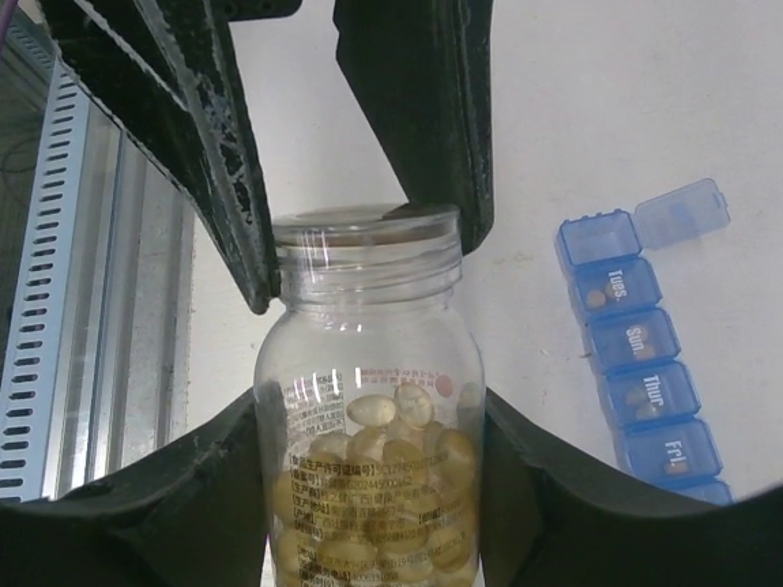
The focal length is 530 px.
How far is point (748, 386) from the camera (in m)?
0.268
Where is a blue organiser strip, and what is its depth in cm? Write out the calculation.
Pixel: (651, 402)
Edge pixels: (599, 378), (679, 351)
Apparent span = sqrt((679 - 599)^2 + (378 - 351)^2) = 84 px
Physical span ≈ 4.0 cm
Distance from the camera = focal length * physical span / apparent span = 530 * 4.0 / 84 = 25.2 cm
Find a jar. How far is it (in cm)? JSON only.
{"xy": [369, 387], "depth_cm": 10.0}
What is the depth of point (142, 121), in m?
0.108
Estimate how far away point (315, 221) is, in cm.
10.0
